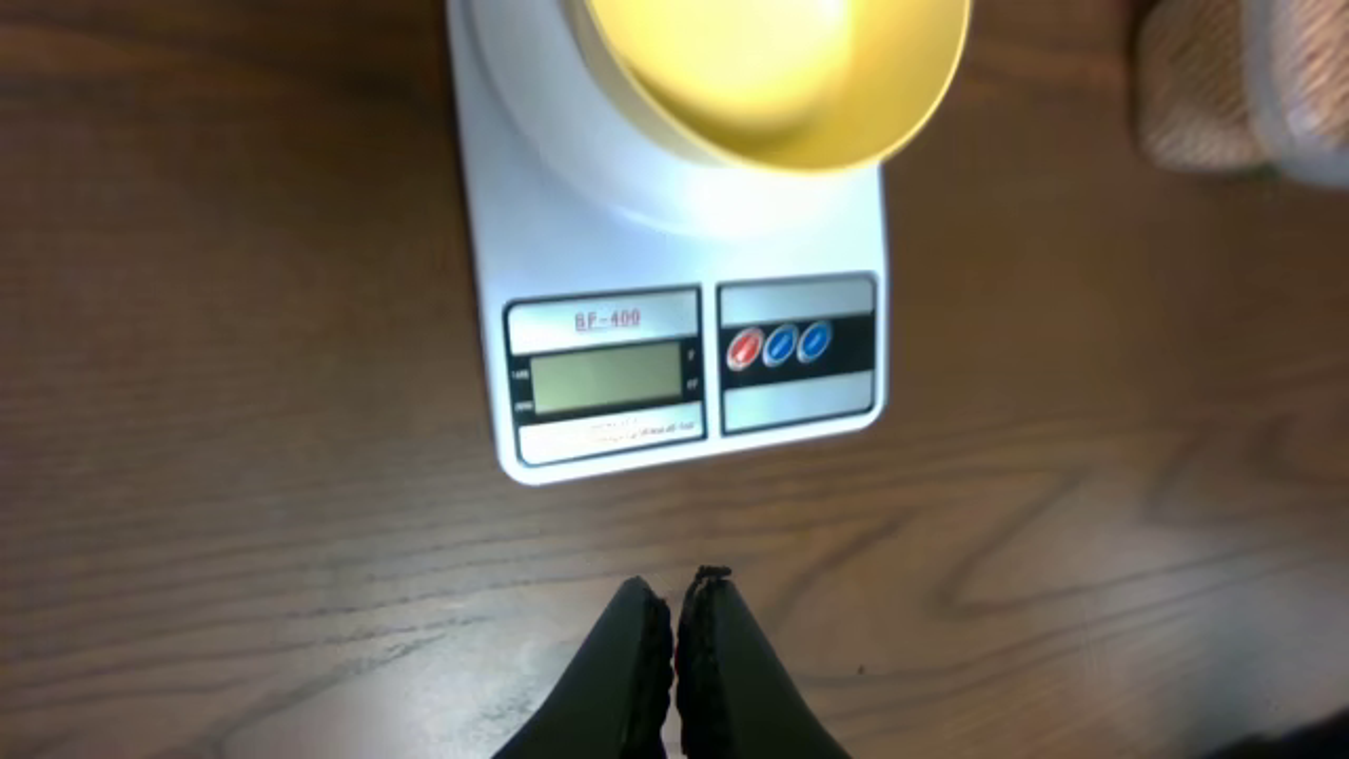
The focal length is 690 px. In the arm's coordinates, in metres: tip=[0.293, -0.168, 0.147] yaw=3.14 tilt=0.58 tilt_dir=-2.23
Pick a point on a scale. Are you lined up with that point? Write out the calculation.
Scale: at (686, 275)
Where the gripper would land: (519, 477)
Error right in the image ≈ 0.054 m
Error up in the image ≈ 0.069 m
Image right, in the arm's axes = (cos(yaw), sin(yaw)) = (cos(3.14), sin(3.14)) = (-1.000, 0.002)
Image up, in the arm's axes = (-sin(yaw), cos(yaw)) = (-0.002, -1.000)
Move = error right * image right + error up * image up = 0.054 * (-1.000, 0.002) + 0.069 * (-0.002, -1.000) = (-0.054, -0.069) m
New position = tip + move = (0.293, -0.168) + (-0.054, -0.069) = (0.239, -0.237) m
Distance to move = sqrt((-0.054)^2 + (-0.069)^2) = 0.088 m
Lined up (within 0.02 m)? 0.088 >= 0.02, so no
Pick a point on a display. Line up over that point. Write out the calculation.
Display: at (620, 376)
Where the gripper would land: (519, 477)
Error right in the image ≈ 0.033 m
Error up in the image ≈ 0.034 m
Image right, in the arm's axes = (cos(yaw), sin(yaw)) = (cos(3.14), sin(3.14)) = (-1.000, 0.002)
Image up, in the arm's axes = (-sin(yaw), cos(yaw)) = (-0.002, -1.000)
Move = error right * image right + error up * image up = 0.033 * (-1.000, 0.002) + 0.034 * (-0.002, -1.000) = (-0.033, -0.034) m
New position = tip + move = (0.293, -0.168) + (-0.033, -0.034) = (0.260, -0.202) m
Distance to move = sqrt((-0.033)^2 + (-0.034)^2) = 0.047 m
Already lined up (within 0.02 m)? 0.047 >= 0.02, so no
